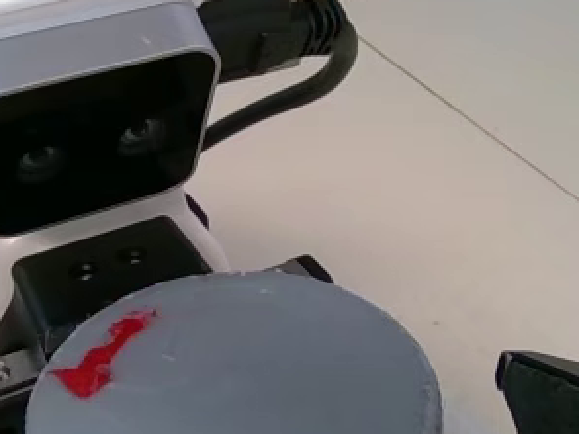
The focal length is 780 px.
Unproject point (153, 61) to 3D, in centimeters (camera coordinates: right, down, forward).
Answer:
(-2.1, -2.3, 12.0)

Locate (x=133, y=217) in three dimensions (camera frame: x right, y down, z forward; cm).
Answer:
(-3.3, 0.0, 16.2)

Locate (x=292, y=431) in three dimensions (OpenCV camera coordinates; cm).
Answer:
(0.0, 2.3, 8.3)

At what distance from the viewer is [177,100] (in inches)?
5.18

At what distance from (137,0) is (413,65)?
49.5cm

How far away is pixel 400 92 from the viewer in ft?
1.853

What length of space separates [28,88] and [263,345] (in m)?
0.052

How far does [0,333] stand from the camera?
159 mm

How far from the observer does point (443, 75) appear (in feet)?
1.900

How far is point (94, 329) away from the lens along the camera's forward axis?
99 mm

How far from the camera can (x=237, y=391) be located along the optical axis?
0.288 ft

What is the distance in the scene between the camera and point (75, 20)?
0.118m

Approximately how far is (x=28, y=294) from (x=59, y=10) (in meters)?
0.056

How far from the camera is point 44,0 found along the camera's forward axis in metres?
0.117

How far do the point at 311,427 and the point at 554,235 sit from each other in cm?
36.5

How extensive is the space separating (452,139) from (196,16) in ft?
1.311

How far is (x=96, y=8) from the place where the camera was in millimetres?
120

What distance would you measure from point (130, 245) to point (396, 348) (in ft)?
0.259
